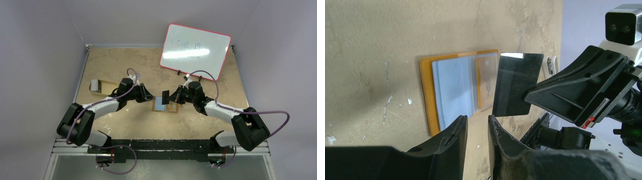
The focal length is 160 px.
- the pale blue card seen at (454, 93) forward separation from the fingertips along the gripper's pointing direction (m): 0.07
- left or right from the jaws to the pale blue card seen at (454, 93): left
